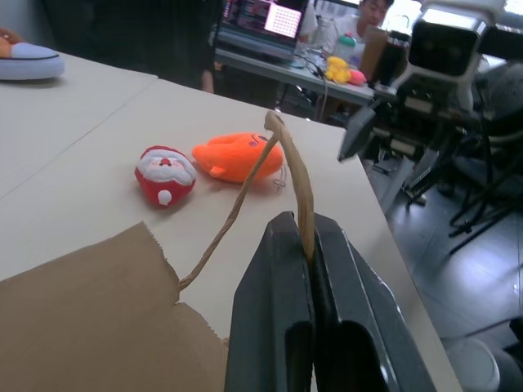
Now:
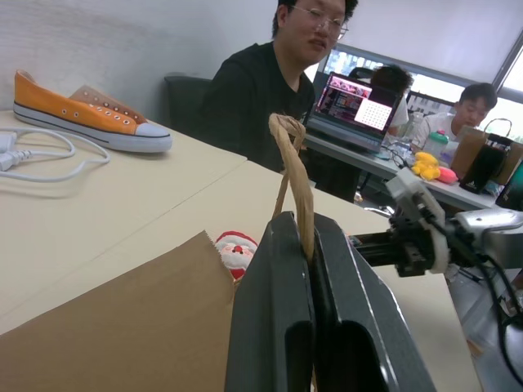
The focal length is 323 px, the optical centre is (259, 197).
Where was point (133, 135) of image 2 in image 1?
[9, 58]
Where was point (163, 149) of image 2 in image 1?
[53, 73]
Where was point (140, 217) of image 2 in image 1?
[45, 151]
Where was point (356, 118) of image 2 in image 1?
[266, 27]
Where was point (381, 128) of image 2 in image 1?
[292, 36]
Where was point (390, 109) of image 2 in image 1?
[299, 13]
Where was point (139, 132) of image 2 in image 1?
[16, 55]
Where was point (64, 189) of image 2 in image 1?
out of view
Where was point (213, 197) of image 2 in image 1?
[127, 120]
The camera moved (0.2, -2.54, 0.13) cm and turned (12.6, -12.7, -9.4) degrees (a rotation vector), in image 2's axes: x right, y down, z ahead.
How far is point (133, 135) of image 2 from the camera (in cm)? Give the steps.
Same point in image 1: (9, 58)
Lens distortion: small
With the camera's turn undone = (9, 58) rotated by (-12.6, 12.7, 9.4) degrees = (135, 121)
Disparity in y = 121 − 135 = -14 px
Pixels from centre = 121 − 197 = -76 px
Depth = (focal length × move down − pixels from centre × move ahead) ÷ disparity = (323 × (-2.54) − (-76) × 0.13) ÷ (-14) = (-820.42 − (-9.88)) ÷ (-14) = -810.54 ÷ (-14) = 57.9 cm
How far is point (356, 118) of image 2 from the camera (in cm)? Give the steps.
Same point in image 1: (266, 27)
Lens distortion: small
With the camera's turn undone = (266, 27) rotated by (-12.6, 12.7, 9.4) degrees = (357, 114)
Disparity in y = 114 − 118 = -4 px, too small to triangulate
Estimated depth ≈ 139.2 cm
